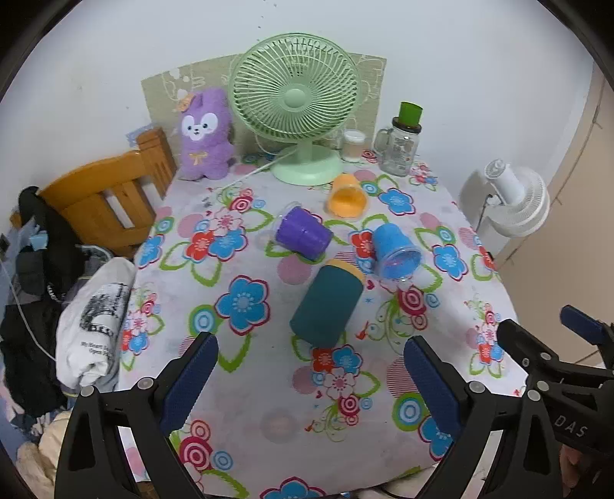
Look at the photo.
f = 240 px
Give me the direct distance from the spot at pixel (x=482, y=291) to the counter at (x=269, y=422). 42.1 centimetres
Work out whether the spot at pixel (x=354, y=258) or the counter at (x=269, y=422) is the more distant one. the spot at pixel (x=354, y=258)
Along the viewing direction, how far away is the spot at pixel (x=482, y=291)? 35.8 centimetres
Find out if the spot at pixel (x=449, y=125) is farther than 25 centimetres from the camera yes
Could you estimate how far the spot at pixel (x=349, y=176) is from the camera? 43.6 centimetres
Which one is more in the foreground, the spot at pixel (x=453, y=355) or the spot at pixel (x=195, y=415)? the spot at pixel (x=195, y=415)
